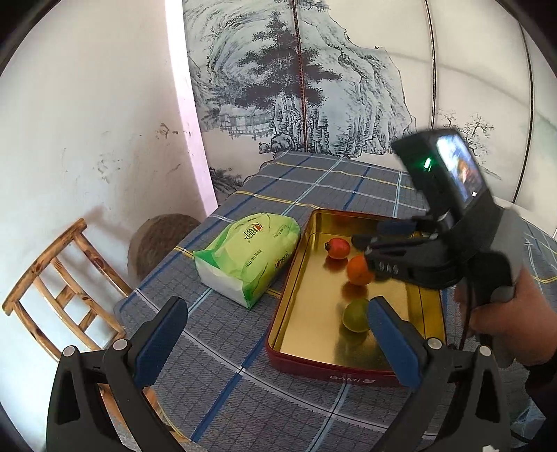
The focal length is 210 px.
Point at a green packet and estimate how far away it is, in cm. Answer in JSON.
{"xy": [242, 261], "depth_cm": 24.4}
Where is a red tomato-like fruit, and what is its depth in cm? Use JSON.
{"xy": [337, 247], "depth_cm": 29.4}
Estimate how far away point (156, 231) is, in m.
0.775
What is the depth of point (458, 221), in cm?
9.6
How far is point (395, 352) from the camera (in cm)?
7.1
